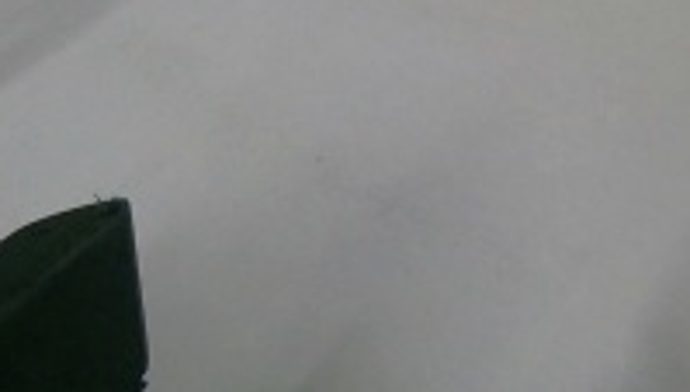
**Question:** The surface at (x=403, y=365) is how far from the camera?
(A) 0.512 m (B) 0.257 m (C) 0.129 m (D) 0.065 m
**Answer:** C

**Question:** depth check: the surface at (x=303, y=234) vs the surface at (x=84, y=279), which is farther
(A) the surface at (x=303, y=234) (B) the surface at (x=84, y=279)
**Answer:** A

**Question:** Tell me the distance from the viewpoint to the surface at (x=400, y=376).
(A) 0.210 m (B) 0.569 m (C) 0.128 m (D) 0.346 m
**Answer:** C

